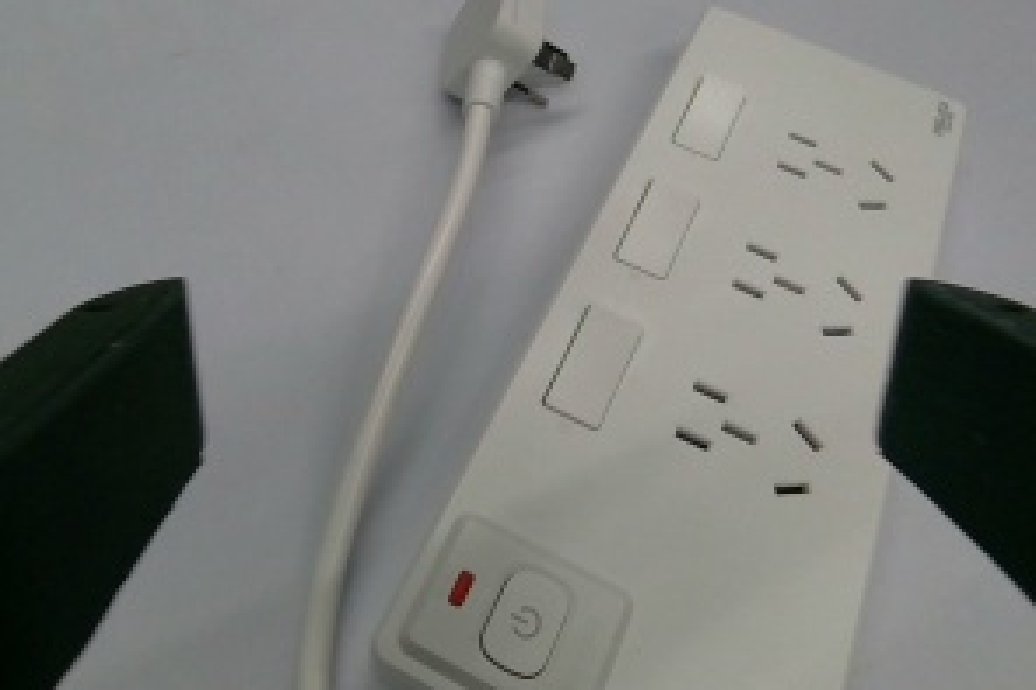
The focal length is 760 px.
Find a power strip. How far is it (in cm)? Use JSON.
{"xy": [635, 583], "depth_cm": 15.2}
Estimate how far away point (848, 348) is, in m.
0.182
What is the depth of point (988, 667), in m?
0.173
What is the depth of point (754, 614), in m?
0.151
